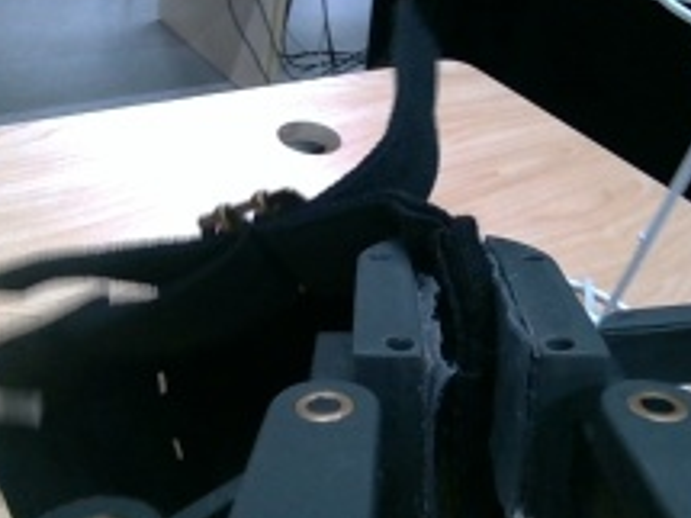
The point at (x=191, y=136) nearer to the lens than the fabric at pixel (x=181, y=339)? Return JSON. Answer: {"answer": false}
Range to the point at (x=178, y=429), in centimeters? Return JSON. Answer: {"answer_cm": 16}
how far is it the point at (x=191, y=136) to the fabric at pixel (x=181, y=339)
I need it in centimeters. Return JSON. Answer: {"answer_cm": 38}
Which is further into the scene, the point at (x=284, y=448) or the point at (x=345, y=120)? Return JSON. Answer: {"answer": "point at (x=345, y=120)"}
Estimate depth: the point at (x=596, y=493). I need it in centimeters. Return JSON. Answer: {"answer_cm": 7}
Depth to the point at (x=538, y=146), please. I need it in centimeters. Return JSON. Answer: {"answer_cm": 58}
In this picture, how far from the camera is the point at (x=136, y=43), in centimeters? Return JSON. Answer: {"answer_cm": 188}
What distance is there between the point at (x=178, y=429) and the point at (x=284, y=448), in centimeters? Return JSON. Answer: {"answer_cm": 10}
